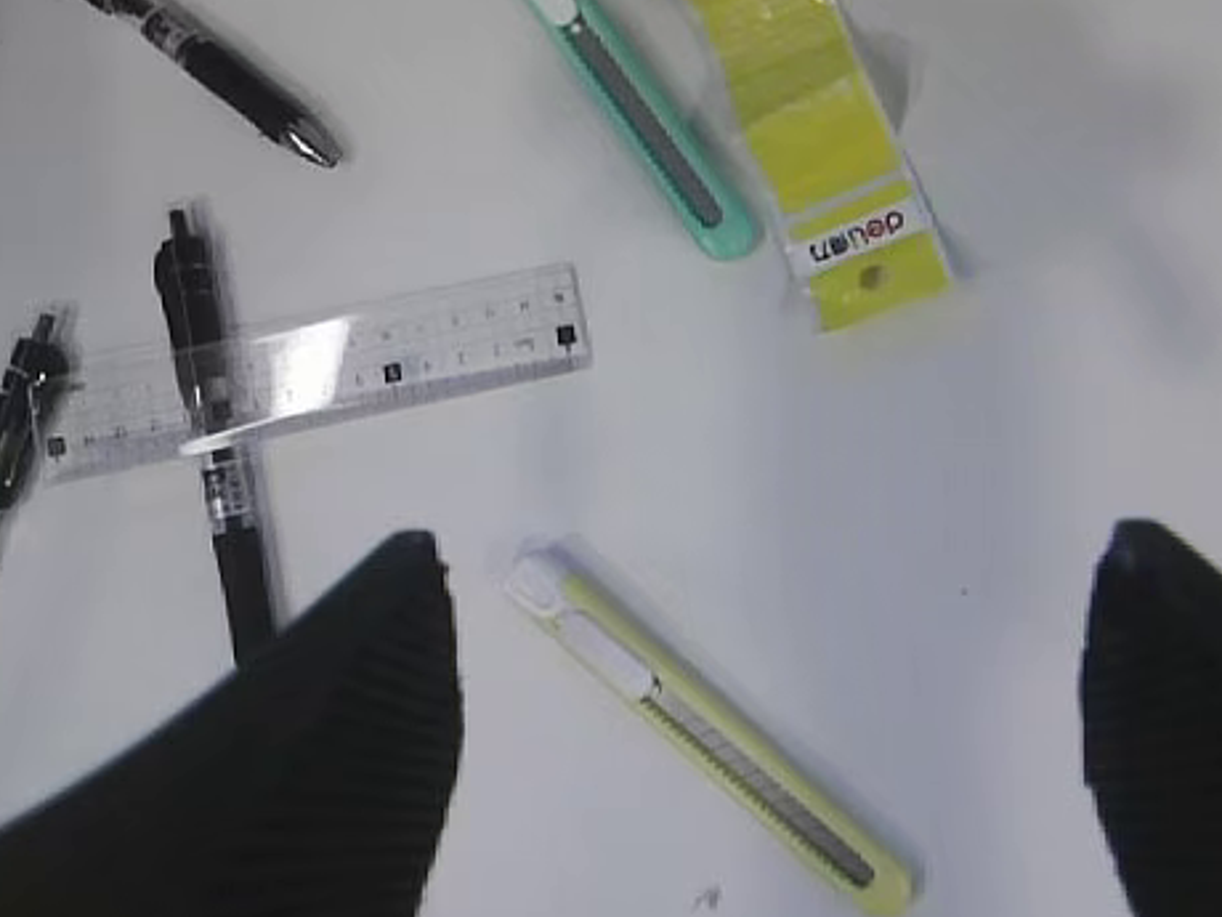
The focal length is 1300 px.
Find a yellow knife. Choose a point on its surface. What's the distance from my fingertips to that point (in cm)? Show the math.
Where the fingertips would meet: at (759, 564), depth ≈ 12.1 cm
Yellow knife: at (715, 734), depth ≈ 33.1 cm
Ahead = object depth − fingertip depth = 33.1 − 12.1 = 21.0 cm
Right of the fingertips ≈ -1.3 cm
Down from the fingertips ≈ 8.7 cm
Straight-line distance = √(ahead² + right² + down²) = √(21.0² + (-1.3)² + 8.7²) = 22.8 cm
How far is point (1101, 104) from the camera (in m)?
0.329
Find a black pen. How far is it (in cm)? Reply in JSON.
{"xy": [211, 447], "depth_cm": 37.0}
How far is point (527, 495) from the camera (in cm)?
35.5
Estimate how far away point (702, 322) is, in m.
0.348
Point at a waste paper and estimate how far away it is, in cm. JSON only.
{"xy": [782, 75], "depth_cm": 33.7}
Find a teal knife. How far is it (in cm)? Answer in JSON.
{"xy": [604, 62], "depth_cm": 35.0}
